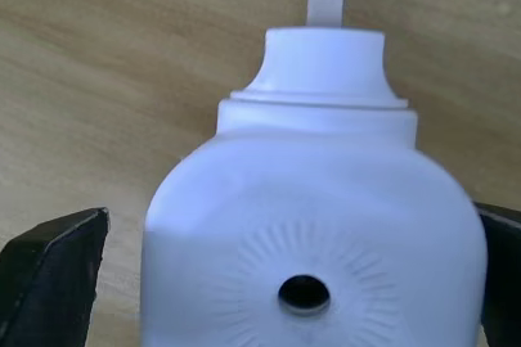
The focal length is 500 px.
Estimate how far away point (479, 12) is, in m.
0.110
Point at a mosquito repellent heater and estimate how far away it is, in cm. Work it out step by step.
Location: (309, 314)
Opposite edges: (163, 182), (478, 218)
Size in pixels = √((478 - 163)² + (218 - 182)²) = 317 px
True size ≈ 5.1 cm
Distance from the camera = focal length · true size / size in pixels = 500 · 5.1 / 317 = 8.0 cm
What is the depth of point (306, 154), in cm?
7.9
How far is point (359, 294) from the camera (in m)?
0.080
